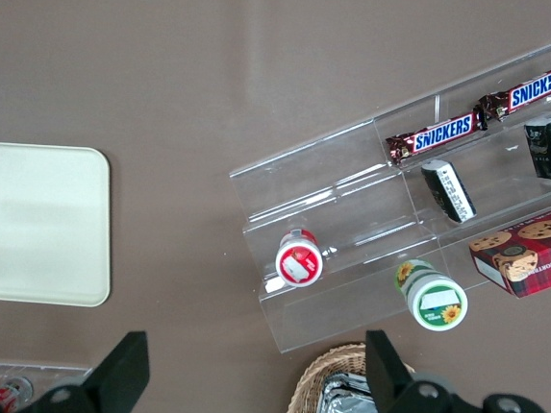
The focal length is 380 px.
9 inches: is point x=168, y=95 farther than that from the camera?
yep
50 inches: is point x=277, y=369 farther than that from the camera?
nope
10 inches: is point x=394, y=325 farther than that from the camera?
yep
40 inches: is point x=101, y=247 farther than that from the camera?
nope
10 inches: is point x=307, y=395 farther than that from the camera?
yep
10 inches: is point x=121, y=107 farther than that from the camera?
yep
